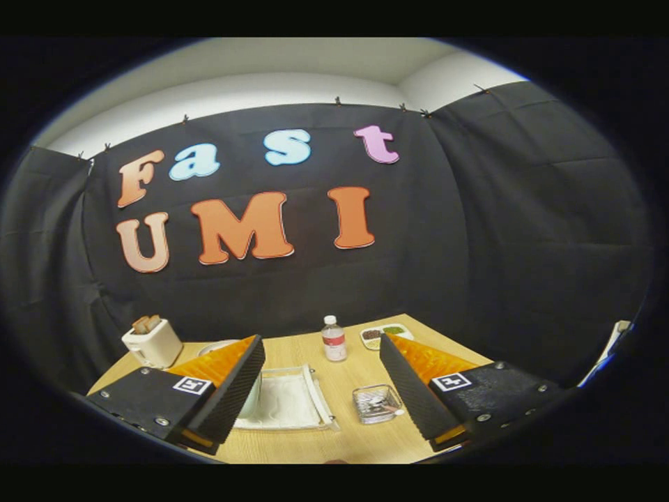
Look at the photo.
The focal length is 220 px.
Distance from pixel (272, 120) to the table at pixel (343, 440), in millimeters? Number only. 1001
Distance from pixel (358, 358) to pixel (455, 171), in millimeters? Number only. 890
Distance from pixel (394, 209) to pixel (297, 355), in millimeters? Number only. 635
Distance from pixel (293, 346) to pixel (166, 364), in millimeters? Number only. 456
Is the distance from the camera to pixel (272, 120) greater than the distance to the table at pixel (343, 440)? Yes
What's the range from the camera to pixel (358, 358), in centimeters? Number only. 60.8
